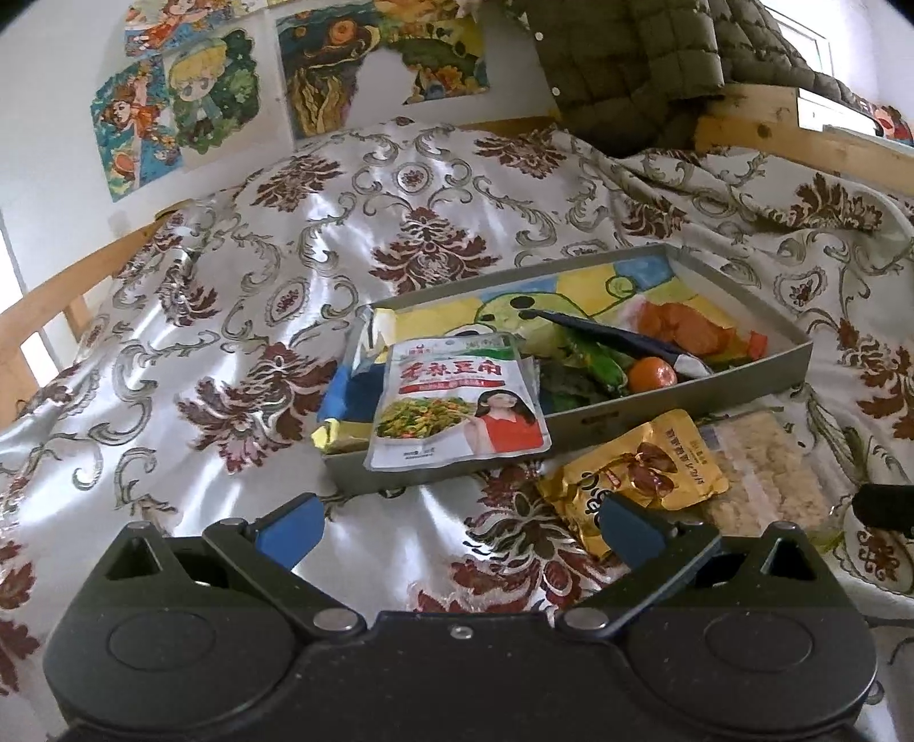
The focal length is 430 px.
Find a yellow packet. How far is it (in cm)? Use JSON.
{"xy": [661, 464], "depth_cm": 22.0}
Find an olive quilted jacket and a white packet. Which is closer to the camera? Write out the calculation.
Olive quilted jacket: pixel (629, 68), depth ≈ 58.0 cm
White packet: pixel (455, 400), depth ≈ 25.3 cm
Compare the depths: 25.3 < 58.0
Closer to the camera: white packet
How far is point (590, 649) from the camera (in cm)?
5.2
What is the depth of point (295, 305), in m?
0.449
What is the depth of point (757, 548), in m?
0.073
